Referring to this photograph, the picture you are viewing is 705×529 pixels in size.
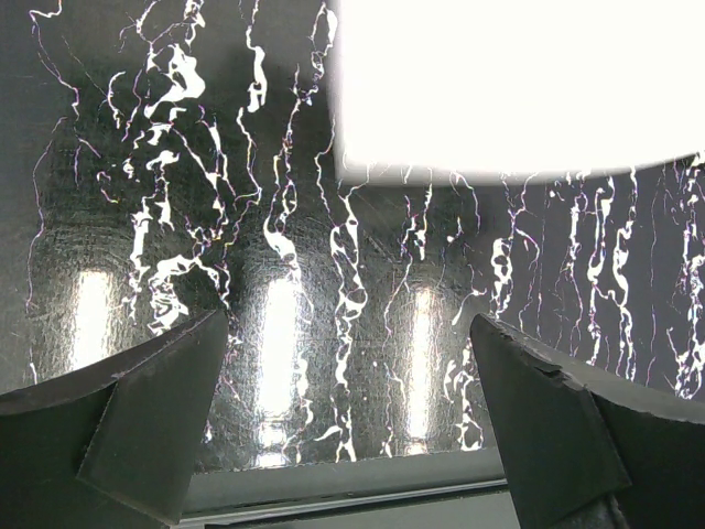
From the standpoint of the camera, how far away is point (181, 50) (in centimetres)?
31.1

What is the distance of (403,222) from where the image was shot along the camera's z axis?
37.8cm

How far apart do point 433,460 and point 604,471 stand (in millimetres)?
346

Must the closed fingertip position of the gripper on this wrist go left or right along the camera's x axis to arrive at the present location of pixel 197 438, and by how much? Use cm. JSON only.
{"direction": "left", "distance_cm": 4.3}

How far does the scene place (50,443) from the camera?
0.063m

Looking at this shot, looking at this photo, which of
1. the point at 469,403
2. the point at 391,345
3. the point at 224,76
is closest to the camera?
the point at 224,76

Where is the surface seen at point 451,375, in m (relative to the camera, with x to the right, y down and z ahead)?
(0.089, 0.098, 0.394)

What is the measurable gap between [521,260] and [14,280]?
41.5 cm

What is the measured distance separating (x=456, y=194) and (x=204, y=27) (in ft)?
0.817

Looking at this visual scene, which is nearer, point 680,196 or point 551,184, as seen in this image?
point 551,184

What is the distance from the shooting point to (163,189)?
1.003 feet

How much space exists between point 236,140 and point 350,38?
5.34 inches

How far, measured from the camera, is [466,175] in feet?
1.322

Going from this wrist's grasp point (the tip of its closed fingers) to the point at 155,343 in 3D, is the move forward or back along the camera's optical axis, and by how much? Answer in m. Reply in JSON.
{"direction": "back", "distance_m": 0.040}

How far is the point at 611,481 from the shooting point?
7.0 centimetres

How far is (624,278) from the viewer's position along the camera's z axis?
483mm

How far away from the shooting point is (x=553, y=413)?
3.56 inches

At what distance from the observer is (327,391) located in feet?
1.147

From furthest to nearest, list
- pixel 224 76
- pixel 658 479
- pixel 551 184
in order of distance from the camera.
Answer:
pixel 551 184 > pixel 224 76 > pixel 658 479

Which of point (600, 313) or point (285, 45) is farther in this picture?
point (600, 313)

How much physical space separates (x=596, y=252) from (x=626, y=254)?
0.155 feet

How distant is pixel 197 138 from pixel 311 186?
92mm

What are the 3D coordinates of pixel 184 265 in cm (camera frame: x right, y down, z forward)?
(-12.3, -0.3, 31.0)

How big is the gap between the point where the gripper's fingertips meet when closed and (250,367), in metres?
0.202

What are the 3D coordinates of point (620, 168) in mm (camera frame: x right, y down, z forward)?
(302, -114, 482)

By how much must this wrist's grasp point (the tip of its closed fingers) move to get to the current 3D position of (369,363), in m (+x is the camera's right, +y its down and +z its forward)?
(0.015, 0.061, 0.215)
